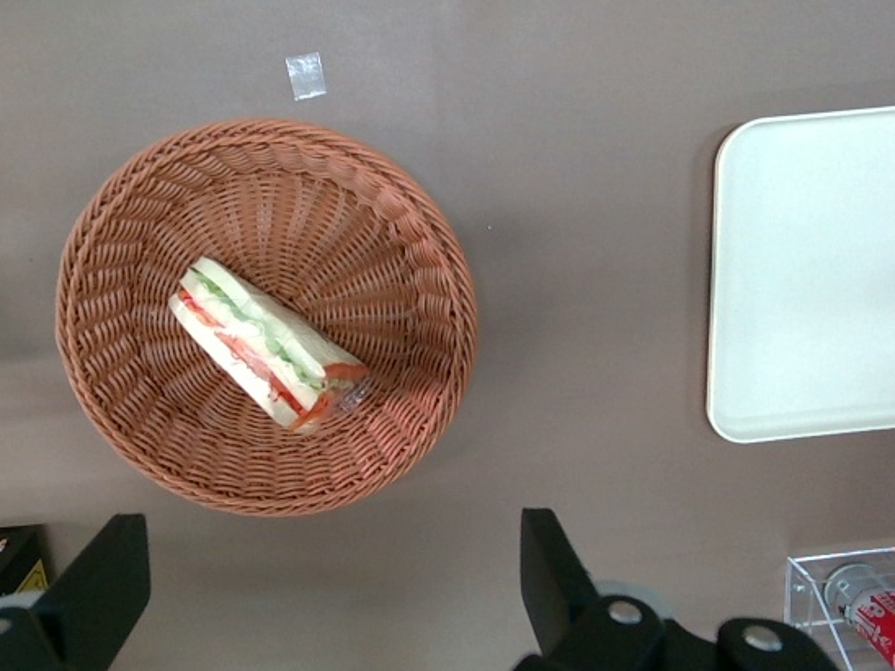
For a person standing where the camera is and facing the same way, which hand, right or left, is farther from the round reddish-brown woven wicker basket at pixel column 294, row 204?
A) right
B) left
A)
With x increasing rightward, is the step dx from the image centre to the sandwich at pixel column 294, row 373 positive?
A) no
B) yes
A)
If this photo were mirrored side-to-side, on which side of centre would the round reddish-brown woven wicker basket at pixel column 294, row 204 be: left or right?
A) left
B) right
B)
